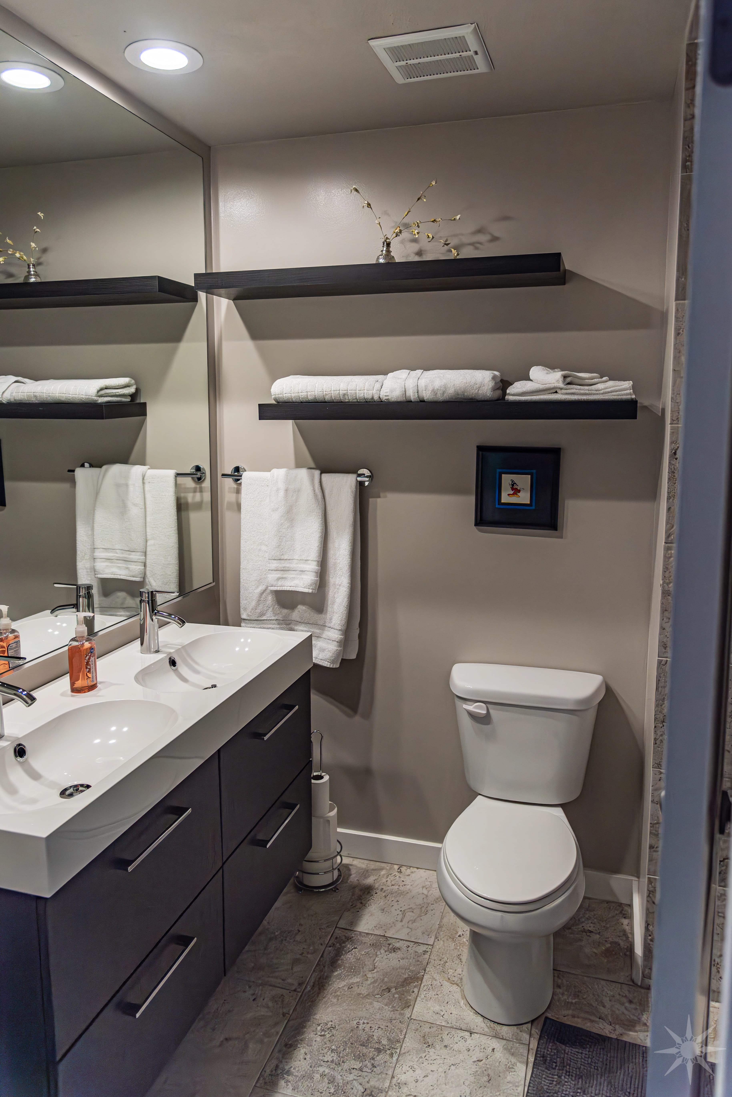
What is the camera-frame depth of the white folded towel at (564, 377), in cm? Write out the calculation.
Edges: (529, 370), (608, 381)
True size parallel to the image plane ≈ 21.8 cm
Size in the image = √((608 − 529)² + (381 − 370)²) = 80 px
Focal length ≈ 770 px
Distance from the camera = focal length × true size / size in the image = 770 × 21.8 / 80 = 209.8 cm
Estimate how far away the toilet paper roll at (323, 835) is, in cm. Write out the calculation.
Edges: (330, 802), (322, 858)
True size parallel to the image plane ≈ 18.2 cm
Size in the image = √((330 − 322)² + (858 − 802)²) = 57 px
Distance from the camera = focal length × true size / size in the image = 770 × 18.2 / 57 = 245.9 cm
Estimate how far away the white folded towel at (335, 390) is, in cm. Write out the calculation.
Edges: (270, 388), (381, 388)
True size parallel to the image plane ≈ 32.8 cm
Size in the image = 381 − 270 = 111 px
Distance from the camera = focal length × true size / size in the image = 770 × 32.8 / 111 = 227.5 cm
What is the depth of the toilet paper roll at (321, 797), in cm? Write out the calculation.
Edges: (319, 773), (319, 816)
True size parallel to the image plane ≈ 13.8 cm
Size in the image = 816 − 773 = 43 px
Distance from the camera = focal length × true size / size in the image = 770 × 13.8 / 43 = 247.1 cm
